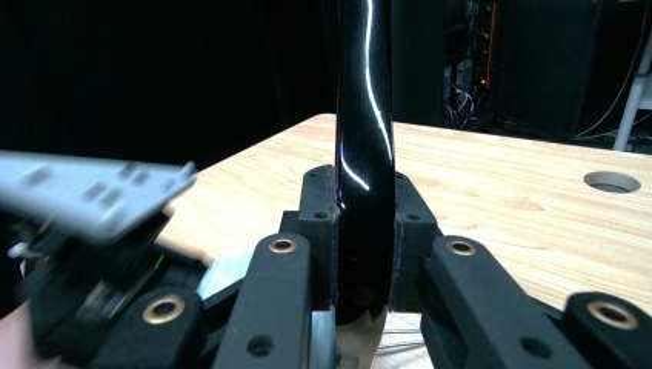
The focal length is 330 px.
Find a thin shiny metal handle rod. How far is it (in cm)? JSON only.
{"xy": [365, 140], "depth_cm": 8.1}
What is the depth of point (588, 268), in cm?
28.1
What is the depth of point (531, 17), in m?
1.46
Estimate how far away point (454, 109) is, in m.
1.84
